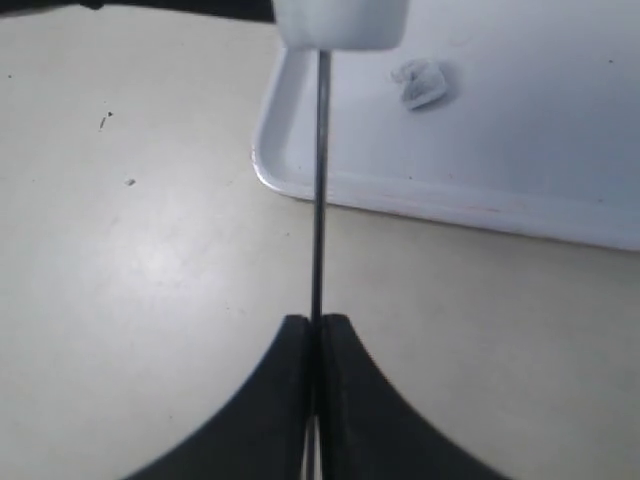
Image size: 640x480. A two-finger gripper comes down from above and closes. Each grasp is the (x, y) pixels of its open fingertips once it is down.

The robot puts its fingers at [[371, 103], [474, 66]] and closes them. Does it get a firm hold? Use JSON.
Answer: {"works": true}

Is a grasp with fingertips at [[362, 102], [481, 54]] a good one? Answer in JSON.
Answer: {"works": true}

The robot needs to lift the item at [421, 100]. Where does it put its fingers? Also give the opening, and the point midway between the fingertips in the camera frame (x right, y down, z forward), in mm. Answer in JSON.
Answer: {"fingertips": [[380, 105], [465, 66]], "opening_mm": 46, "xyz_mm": [53, -68, 253]}

